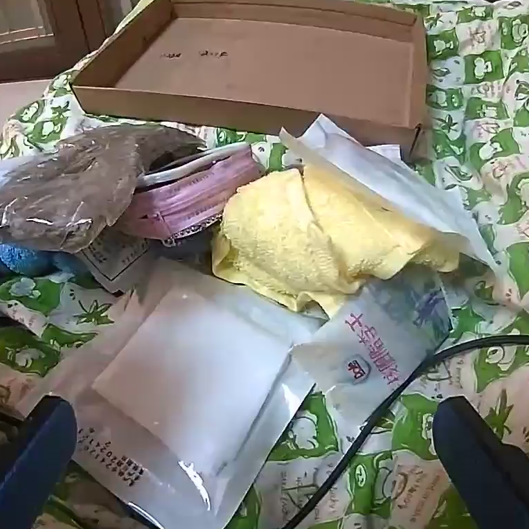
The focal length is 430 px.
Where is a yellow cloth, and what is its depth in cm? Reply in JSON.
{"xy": [296, 236], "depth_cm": 19.5}
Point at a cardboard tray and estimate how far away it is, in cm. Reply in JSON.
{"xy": [246, 61], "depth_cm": 38.3}
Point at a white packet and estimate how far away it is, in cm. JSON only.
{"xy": [188, 498], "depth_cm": 17.2}
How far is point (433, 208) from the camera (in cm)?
20.2
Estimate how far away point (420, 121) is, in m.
0.28
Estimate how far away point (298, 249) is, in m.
0.20
